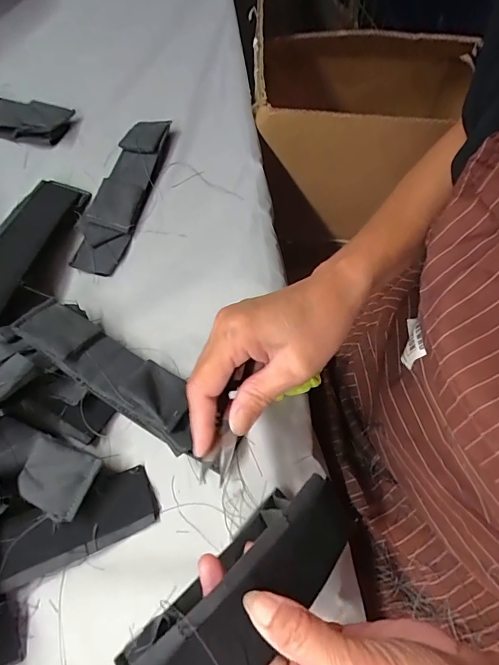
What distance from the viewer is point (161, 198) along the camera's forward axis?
429 mm

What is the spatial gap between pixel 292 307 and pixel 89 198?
0.958ft

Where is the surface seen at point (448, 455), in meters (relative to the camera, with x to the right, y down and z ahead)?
(0.148, 0.091, 0.305)

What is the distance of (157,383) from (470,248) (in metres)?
0.242

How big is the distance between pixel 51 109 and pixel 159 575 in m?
0.478

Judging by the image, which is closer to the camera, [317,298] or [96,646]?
[317,298]

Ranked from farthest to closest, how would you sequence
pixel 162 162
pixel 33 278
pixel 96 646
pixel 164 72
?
pixel 164 72
pixel 162 162
pixel 33 278
pixel 96 646

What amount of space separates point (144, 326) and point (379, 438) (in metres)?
0.230

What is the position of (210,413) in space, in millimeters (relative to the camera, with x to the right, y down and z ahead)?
(-24, 48, 245)

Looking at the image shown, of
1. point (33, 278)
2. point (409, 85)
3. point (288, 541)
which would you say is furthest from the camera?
point (409, 85)

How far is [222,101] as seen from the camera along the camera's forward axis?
1.700 ft

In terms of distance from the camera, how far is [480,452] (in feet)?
0.796

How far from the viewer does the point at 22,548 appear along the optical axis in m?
0.289

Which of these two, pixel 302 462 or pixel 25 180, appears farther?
pixel 25 180

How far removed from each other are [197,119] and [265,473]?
0.406m

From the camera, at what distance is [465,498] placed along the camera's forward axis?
0.296m

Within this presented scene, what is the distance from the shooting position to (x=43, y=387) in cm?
33.5

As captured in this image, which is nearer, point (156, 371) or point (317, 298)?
point (317, 298)

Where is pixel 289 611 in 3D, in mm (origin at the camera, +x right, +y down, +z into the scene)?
(19, 133, 195)

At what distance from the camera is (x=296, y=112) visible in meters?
0.445

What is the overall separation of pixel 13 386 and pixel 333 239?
48.2 centimetres

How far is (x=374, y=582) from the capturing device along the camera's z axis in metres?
0.335

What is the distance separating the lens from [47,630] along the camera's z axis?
0.284 m
